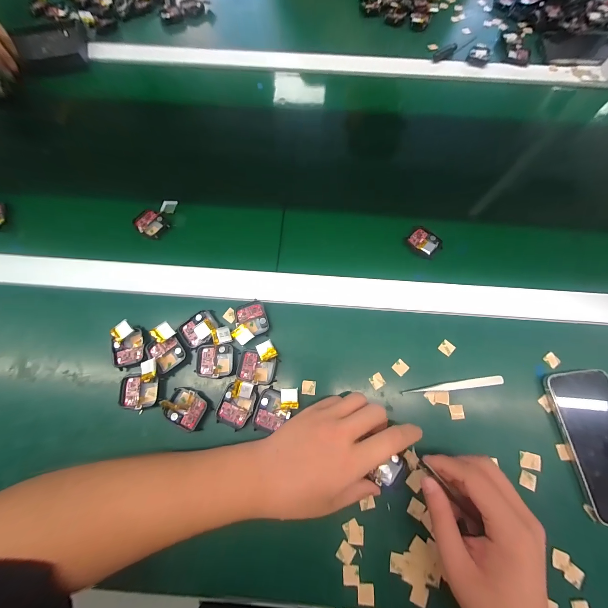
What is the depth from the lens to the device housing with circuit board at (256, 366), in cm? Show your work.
Edges: (238, 362), (275, 372)
Physical size across the line of sight ≈ 4.4 cm
Size in the image = √((275 − 238)² + (372 − 362)²) = 38 px
Focal length ≈ 260 px
Depth = focal length × physical size / size in the image = 260 × 4.4 / 38 = 30.1 cm
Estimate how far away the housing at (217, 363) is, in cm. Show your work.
Edges: (196, 361), (233, 361)
Physical size across the line of sight ≈ 4.3 cm
Size in the image = 233 − 196 = 37 px
Depth = focal length × physical size / size in the image = 260 × 4.3 / 37 = 30.2 cm
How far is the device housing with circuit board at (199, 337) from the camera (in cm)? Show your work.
Edges: (183, 340), (215, 318)
Physical size across the line of sight ≈ 4.6 cm
Size in the image = √((215 − 183)² + (340 − 318)²) = 39 px
Depth = focal length × physical size / size in the image = 260 × 4.6 / 39 = 30.7 cm
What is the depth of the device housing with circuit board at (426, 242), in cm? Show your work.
Edges: (412, 231), (435, 252)
Physical size across the line of sight ≈ 4.3 cm
Size in the image = √((435 − 412)² + (252 − 231)²) = 31 px
Depth = focal length × physical size / size in the image = 260 × 4.3 / 31 = 36.1 cm
